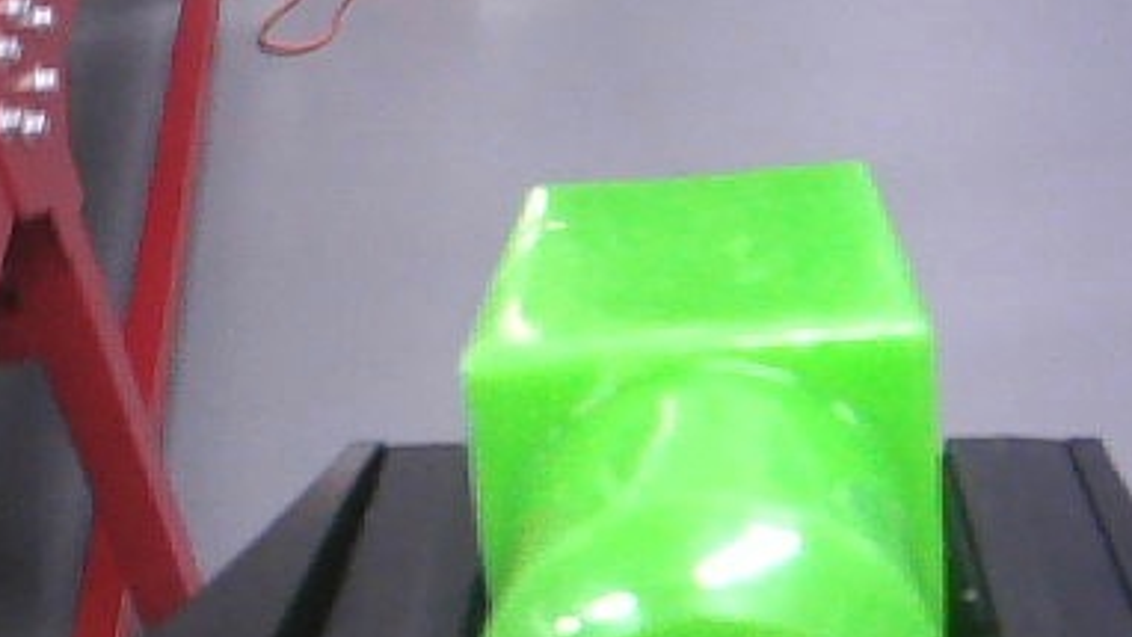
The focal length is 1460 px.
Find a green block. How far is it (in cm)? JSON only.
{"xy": [700, 487], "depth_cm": 8.7}
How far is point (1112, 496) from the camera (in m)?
0.106
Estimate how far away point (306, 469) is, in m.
1.481
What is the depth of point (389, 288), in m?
1.693
